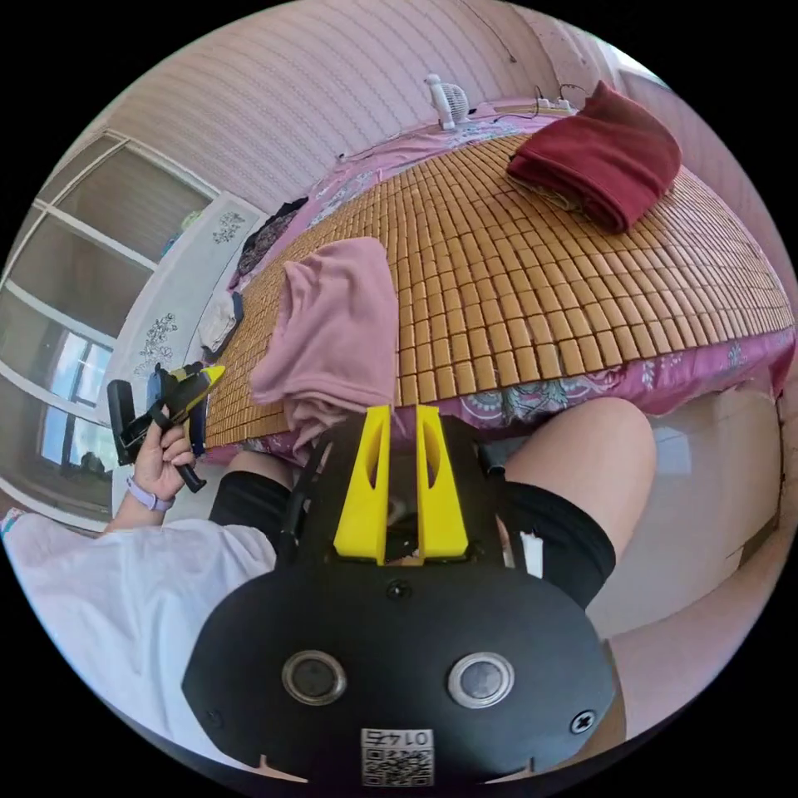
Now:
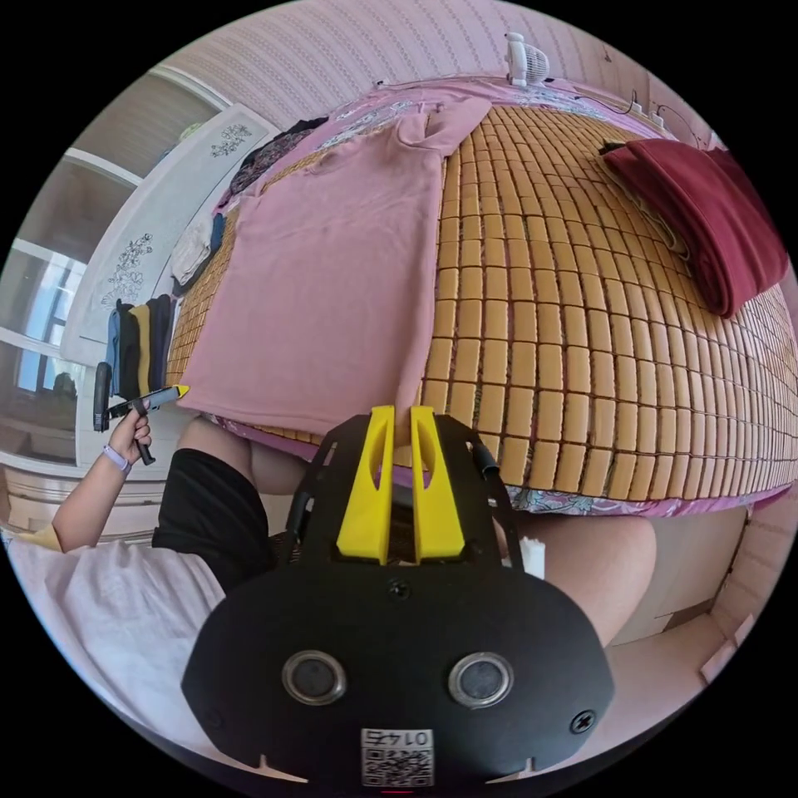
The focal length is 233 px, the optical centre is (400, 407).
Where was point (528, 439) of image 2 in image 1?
[490, 356]
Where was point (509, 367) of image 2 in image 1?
[466, 322]
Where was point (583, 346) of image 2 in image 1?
[511, 292]
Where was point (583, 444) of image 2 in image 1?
[529, 346]
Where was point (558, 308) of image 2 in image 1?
[489, 280]
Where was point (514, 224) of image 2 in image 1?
[454, 243]
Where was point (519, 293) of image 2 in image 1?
[463, 280]
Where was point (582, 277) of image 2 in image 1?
[502, 257]
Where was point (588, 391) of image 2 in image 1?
[521, 316]
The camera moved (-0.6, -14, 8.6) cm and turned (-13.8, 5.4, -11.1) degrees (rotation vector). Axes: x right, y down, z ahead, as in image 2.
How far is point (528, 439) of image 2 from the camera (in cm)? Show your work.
Match in image 1: (490, 356)
Lens distortion: too large to triangulate
Depth by eye ~ 18.9 cm
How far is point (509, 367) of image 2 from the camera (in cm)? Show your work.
Match in image 1: (466, 322)
Lens distortion: small
Corrected for the turn = (466, 322) rotated by (13.8, -5.4, 11.1) degrees = (471, 269)
Disparity in y = 269 - 367 = -98 px
Pixels from centre = 269 - 407 = -138 px
Depth = (focal length * move down - pixels from centre * move ahead) / disparity = (233 * (-14) - (-138) * 8.6) / (-98) = (-3262 - (-1186.8)) / (-98) = -2075.2 / (-98) = 21.2 cm
